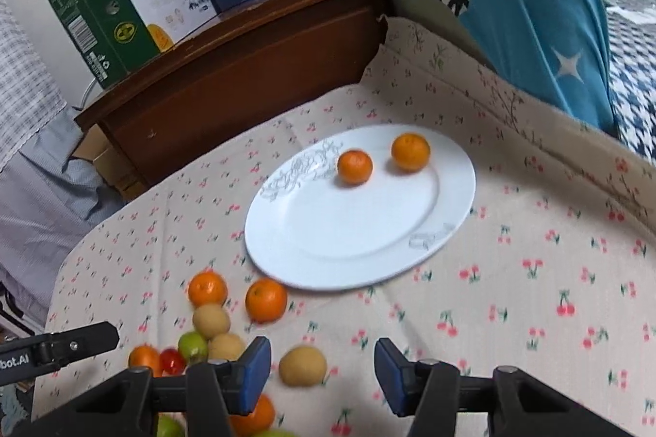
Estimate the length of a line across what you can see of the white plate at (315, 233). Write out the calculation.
True size ≈ 19.8 cm
Opposite edges: (248, 251), (472, 164)
Size in pixels = sqrt((472 - 248)^2 + (251 - 164)^2) = 240 px
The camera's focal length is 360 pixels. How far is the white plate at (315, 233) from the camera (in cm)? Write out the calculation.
Depth = focal length * true size / size in pixels = 360 * 19.8 / 240 = 29.7 cm
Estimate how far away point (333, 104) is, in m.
0.443
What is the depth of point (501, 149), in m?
0.273
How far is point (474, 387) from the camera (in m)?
0.087
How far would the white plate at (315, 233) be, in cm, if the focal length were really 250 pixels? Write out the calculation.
Depth = focal length * true size / size in pixels = 250 * 19.8 / 240 = 20.6 cm
